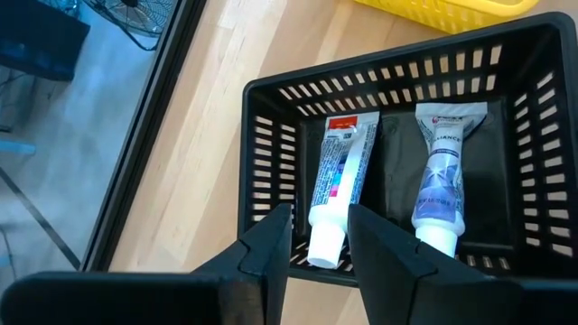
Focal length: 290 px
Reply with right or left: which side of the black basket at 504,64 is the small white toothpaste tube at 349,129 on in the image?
left
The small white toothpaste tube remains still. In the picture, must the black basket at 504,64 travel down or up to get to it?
down
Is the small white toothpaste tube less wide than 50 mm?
Yep
